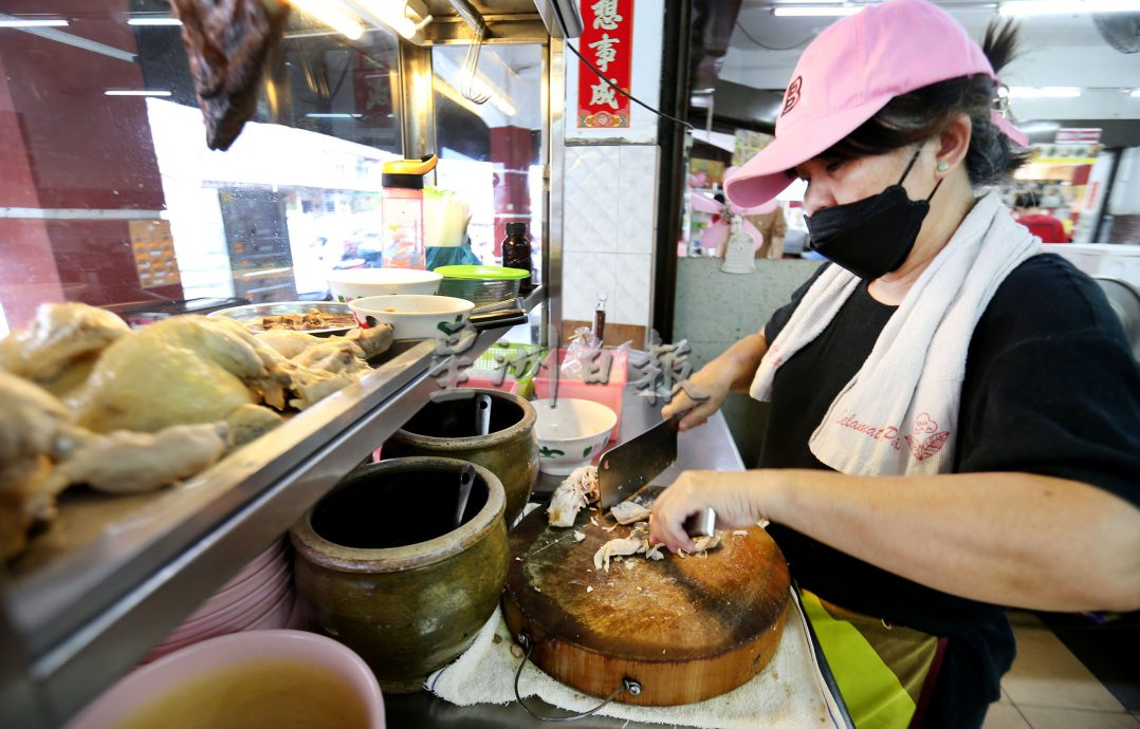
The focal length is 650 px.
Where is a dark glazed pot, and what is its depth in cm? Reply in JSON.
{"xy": [404, 565], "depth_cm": 63.4}
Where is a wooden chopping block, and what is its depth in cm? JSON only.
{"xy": [644, 612], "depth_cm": 83.4}
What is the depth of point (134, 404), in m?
0.46
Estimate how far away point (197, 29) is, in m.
0.63
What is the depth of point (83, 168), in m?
0.70
